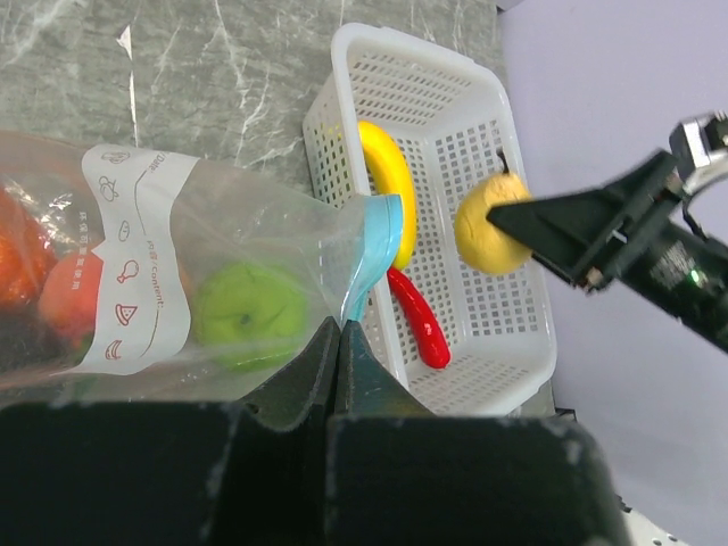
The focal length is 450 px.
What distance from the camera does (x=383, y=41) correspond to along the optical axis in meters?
0.375

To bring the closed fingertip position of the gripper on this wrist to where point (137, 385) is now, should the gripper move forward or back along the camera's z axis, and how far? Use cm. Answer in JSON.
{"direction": "forward", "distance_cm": 12.2}

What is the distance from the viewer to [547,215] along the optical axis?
1.053 feet

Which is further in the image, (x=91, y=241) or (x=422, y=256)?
(x=422, y=256)

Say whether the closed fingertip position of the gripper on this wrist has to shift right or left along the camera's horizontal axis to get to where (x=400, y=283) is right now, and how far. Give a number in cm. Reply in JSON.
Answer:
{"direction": "right", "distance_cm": 4.6}

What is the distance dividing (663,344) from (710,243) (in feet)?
1.336

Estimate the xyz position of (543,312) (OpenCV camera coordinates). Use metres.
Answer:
(0.205, 0.041, 0.502)

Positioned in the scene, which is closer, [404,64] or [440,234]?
[404,64]

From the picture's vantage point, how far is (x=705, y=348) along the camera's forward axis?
0.610 meters

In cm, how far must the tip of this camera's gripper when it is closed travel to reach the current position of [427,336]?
33.4

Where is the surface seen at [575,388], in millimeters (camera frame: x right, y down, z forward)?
(357, 189, 742)

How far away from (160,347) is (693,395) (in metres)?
0.701

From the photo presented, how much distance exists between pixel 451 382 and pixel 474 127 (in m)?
0.295

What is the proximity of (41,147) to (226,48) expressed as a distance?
0.183 metres

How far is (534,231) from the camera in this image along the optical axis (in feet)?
1.070

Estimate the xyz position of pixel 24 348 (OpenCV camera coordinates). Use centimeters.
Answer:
(-19.0, 4.1, 24.7)

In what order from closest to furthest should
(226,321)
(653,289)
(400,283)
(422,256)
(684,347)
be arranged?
(226,321) < (653,289) < (400,283) < (422,256) < (684,347)

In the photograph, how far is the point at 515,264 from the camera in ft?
1.174

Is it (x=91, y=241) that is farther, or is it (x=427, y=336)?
(x=427, y=336)

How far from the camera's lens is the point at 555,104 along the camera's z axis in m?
0.734

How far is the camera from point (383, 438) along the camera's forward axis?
0.032 metres

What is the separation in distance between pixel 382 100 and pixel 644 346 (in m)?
0.535

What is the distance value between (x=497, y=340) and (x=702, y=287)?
9.93 inches

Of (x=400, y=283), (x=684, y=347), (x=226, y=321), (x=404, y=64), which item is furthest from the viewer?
(x=684, y=347)

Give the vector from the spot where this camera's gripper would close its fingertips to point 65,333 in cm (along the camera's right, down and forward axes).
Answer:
(-16.2, 1.5, 10.0)

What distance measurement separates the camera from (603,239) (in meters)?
0.298

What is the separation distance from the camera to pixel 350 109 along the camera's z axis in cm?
33.5
